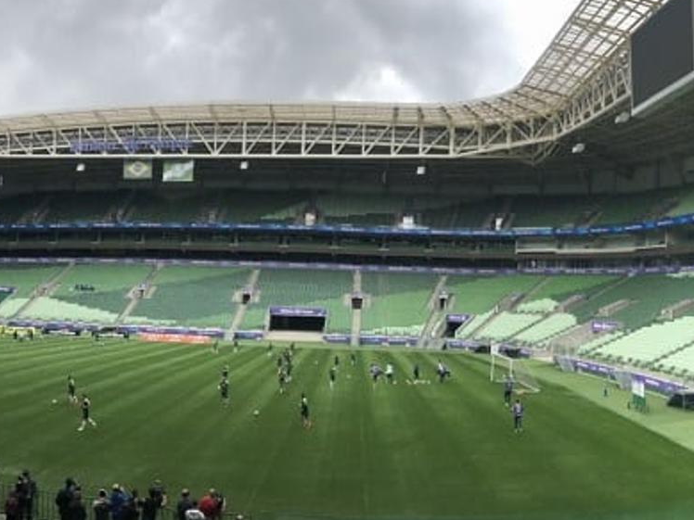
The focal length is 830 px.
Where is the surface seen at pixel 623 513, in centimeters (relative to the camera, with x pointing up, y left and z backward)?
(-492, -515, -1724)

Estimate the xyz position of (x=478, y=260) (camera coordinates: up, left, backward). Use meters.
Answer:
(0.01, -10.53, -73.27)

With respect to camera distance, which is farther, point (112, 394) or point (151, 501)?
point (112, 394)

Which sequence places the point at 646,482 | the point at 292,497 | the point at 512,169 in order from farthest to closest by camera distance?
the point at 512,169, the point at 646,482, the point at 292,497

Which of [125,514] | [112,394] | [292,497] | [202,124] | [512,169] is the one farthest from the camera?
[512,169]

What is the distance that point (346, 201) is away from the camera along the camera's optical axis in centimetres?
7696

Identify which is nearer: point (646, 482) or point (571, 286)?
point (646, 482)

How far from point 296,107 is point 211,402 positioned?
33245 mm

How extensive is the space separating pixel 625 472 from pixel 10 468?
14.4m

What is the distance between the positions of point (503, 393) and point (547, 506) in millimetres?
16749

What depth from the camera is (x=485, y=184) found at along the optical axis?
7624 cm

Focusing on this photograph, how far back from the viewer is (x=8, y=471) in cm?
1720

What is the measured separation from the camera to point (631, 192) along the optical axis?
69.4 meters

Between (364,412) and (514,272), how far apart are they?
4419cm

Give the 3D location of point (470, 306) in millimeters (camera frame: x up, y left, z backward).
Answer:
(-3418, -8616, -63640)

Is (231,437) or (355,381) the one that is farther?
(355,381)

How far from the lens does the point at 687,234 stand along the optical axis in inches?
2408

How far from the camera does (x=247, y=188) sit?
7894cm

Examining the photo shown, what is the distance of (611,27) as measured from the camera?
128ft

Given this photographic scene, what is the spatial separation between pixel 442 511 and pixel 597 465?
6451 millimetres

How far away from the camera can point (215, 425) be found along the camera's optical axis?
77.8 feet

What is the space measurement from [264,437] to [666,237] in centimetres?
4668

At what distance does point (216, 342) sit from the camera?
181ft
